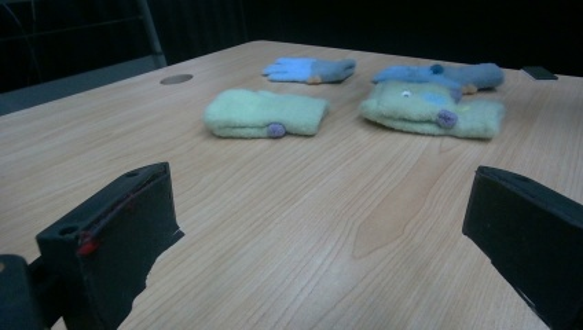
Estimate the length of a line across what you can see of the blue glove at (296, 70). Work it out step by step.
Real size ≈ 12.9 cm
Opposite edges: (263, 70), (354, 70)
Size in the image = 354 - 263 = 91 px
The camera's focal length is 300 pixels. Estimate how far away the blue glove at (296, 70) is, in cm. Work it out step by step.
Distance from the camera = focal length × real size / size in the image = 300 × 12.9 / 91 = 42.5 cm
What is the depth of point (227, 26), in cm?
138.8
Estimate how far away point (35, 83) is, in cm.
126.0
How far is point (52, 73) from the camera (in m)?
1.284
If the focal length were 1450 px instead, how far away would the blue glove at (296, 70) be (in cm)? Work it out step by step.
Distance from the camera = focal length × real size / size in the image = 1450 × 12.9 / 91 = 205.5 cm
